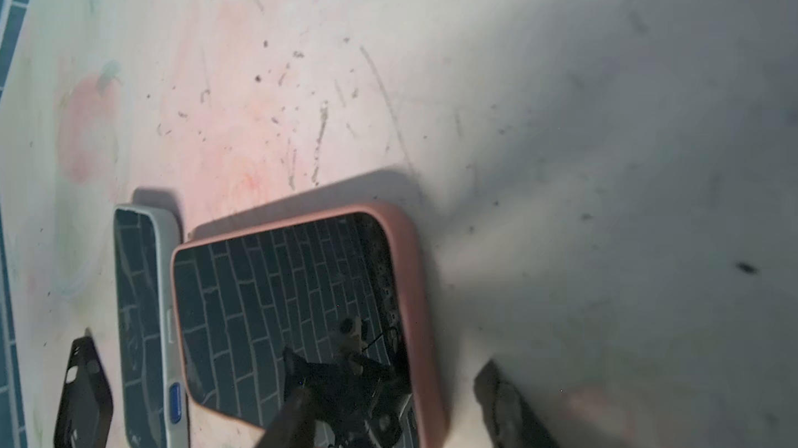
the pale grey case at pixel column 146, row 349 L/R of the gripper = Left
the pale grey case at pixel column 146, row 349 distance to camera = 0.213 m
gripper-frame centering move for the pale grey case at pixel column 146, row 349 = Left: 0.141 m, down: 0.083 m
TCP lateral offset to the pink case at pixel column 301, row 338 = Left: 0.032 m
